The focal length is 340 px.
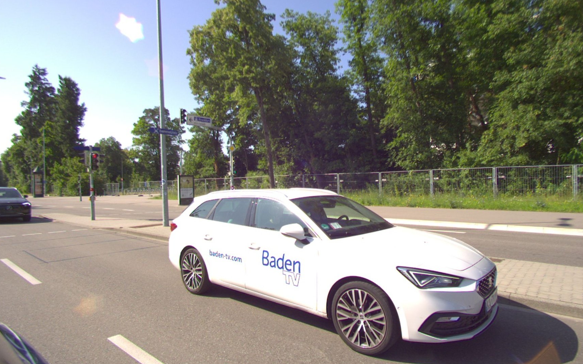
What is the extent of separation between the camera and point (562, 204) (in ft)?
50.2

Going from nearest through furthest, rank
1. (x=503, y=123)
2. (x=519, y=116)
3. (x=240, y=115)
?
(x=519, y=116), (x=503, y=123), (x=240, y=115)

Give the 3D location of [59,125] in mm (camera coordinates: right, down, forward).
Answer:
(-47290, -11145, 69431)

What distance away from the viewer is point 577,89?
62.0 ft

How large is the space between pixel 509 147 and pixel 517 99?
9.07ft

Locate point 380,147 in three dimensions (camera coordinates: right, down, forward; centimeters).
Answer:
(717, -270, 2701)

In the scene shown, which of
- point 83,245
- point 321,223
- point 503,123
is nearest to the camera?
point 321,223

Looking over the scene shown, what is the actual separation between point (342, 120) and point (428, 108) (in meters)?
6.76

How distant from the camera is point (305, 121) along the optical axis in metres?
30.4

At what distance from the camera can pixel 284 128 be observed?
30303mm

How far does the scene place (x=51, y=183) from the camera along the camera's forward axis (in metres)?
67.6

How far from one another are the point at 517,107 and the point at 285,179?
18271 millimetres

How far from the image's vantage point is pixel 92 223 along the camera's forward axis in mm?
15262

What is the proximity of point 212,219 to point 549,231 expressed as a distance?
10933mm

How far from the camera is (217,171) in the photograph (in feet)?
131

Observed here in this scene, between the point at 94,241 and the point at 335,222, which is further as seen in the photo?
the point at 94,241

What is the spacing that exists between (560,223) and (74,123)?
83.1 m

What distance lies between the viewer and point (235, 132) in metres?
35.3

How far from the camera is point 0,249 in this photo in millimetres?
8694

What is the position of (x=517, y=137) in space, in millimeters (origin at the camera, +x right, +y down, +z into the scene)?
(12847, -2488, 19131)

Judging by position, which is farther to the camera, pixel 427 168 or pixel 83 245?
pixel 427 168

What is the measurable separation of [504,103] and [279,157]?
18779 millimetres

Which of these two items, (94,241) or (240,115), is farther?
(240,115)
